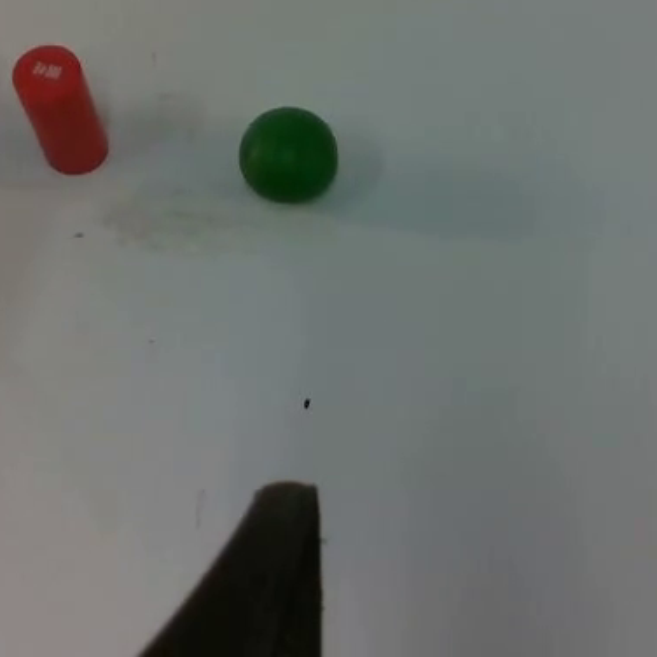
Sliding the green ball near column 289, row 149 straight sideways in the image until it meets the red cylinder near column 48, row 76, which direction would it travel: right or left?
Left
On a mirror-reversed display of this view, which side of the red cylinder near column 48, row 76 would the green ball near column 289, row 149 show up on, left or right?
Left
